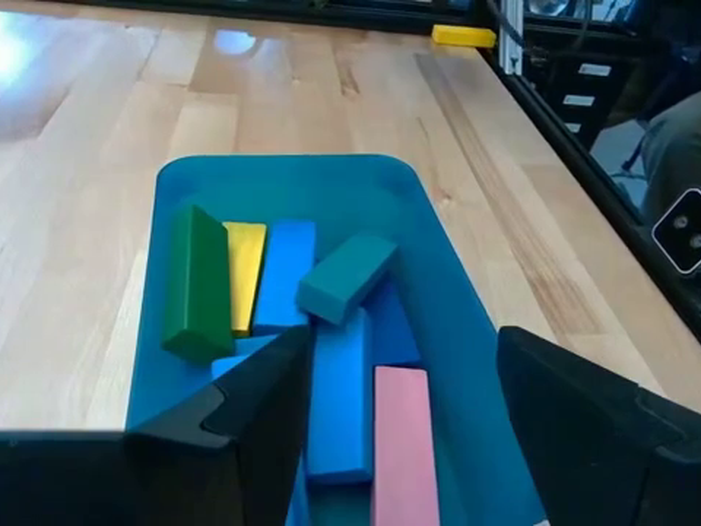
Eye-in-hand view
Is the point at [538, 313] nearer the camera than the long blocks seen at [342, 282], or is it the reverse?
That would be the long blocks seen at [342, 282].
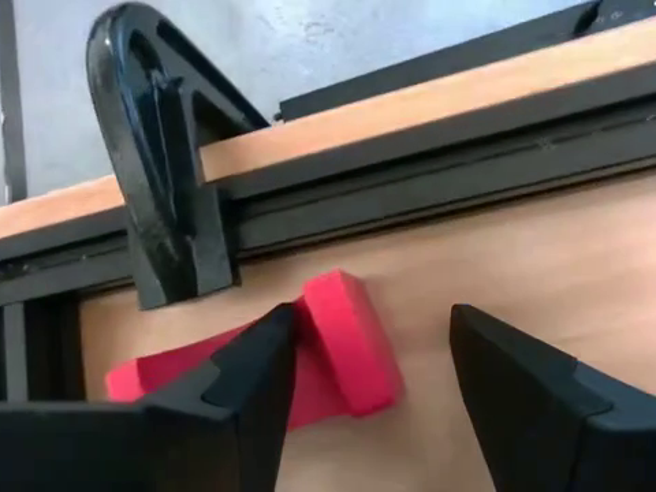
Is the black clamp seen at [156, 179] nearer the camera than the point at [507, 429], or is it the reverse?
That would be the point at [507, 429].
